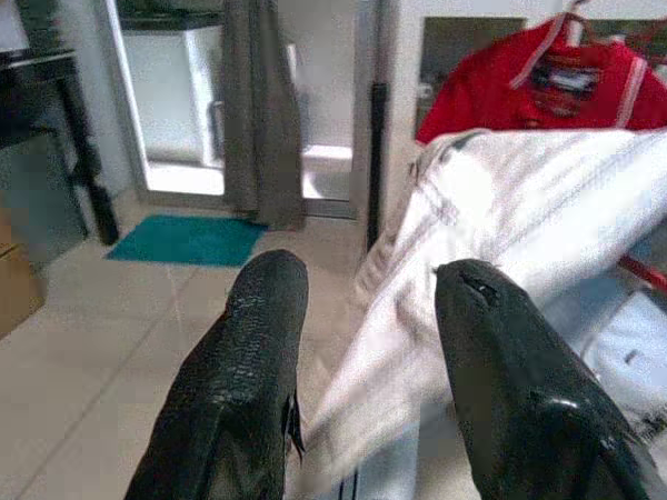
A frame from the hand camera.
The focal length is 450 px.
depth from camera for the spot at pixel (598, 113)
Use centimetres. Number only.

60.9

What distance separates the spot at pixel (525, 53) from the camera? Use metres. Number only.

0.666

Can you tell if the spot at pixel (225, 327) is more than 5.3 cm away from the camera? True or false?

True.

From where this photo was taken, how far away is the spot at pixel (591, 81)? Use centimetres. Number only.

61.4

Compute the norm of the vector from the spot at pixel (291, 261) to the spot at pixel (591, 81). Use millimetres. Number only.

678

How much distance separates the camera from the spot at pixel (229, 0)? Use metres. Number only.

1.292

